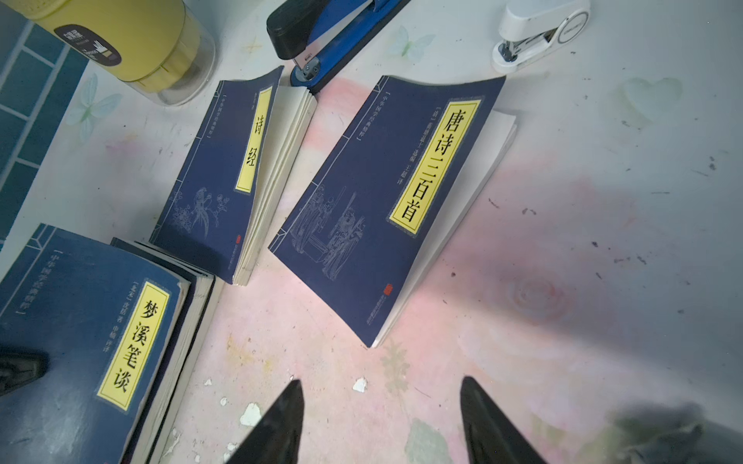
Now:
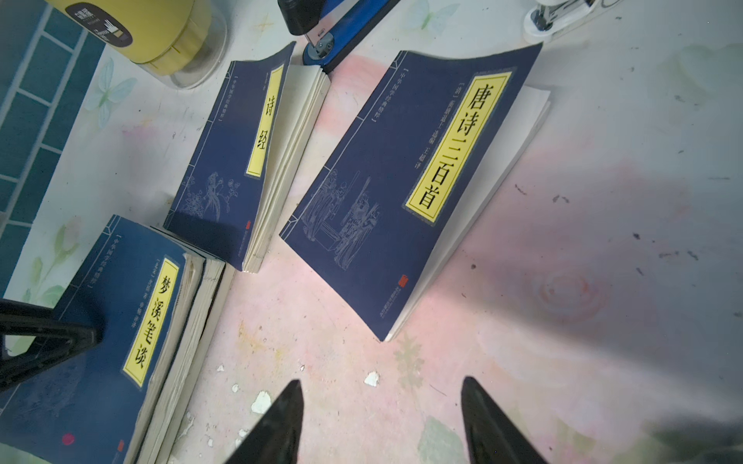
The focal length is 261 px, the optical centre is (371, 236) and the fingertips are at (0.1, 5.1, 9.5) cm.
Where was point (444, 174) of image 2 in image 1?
[423, 190]
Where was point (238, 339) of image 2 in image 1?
[227, 352]
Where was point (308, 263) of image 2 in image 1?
[296, 275]
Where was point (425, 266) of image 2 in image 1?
[408, 275]
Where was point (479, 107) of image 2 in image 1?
[453, 129]
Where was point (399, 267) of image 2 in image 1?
[384, 276]
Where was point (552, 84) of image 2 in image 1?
[518, 109]
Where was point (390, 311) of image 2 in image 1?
[376, 318]
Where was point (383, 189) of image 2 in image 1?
[368, 203]
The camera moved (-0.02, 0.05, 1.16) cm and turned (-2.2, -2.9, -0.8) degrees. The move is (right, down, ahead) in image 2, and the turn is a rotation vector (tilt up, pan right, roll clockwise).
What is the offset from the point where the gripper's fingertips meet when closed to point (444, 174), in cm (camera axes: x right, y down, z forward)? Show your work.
In image 1: (423, 190)
Lens distortion: small
With the camera's turn undone = (423, 190) rotated by (2.2, 2.9, 0.8) degrees = (438, 180)
Disparity in x = 438 - 444 = -6 px, too small to triangulate
Estimated depth ~ 18.3 cm
Right of the camera ~ 5.1 cm
Down from the camera ~ -4.0 cm
From the fingertips = (right, down, depth) - fingertips = (5.1, -4.0, 18.3) - (0.1, 5.1, 9.5) = (5.0, -9.1, 8.8) cm
Is that point where the fingertips would close? no
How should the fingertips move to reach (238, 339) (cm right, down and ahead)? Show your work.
In image 1: (227, 352)
Lens distortion: small
With the camera's turn undone = (227, 352) rotated by (2.2, 2.9, 0.8) degrees = (244, 336)
Disparity in x = 244 - 238 = 6 px, too small to triangulate
Estimated depth ~ 23.8 cm
Right of the camera ~ -12.1 cm
Down from the camera ~ 8.8 cm
From the fingertips = (right, down, depth) - fingertips = (-12.1, 8.8, 23.8) - (0.1, 5.1, 9.5) = (-12.2, 3.7, 14.3) cm
Is that point where the fingertips would close? no
